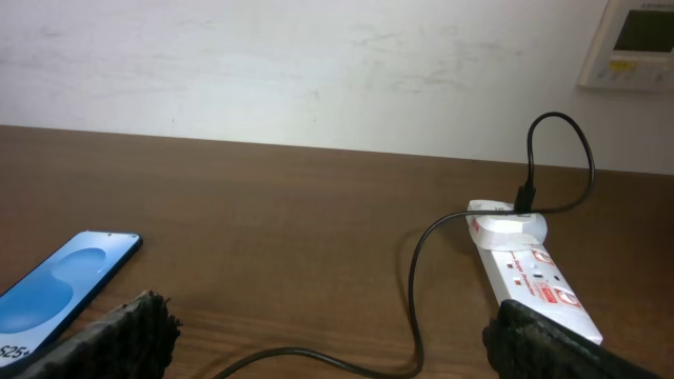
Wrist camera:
Q1. Please report the distance between the lens and the phone. Reply in plain English.
A1. Looks like 290 millimeters.

Q2. On which side, left or right, of the fingers is the phone? Reply in plain English.
A2. I'm going with left.

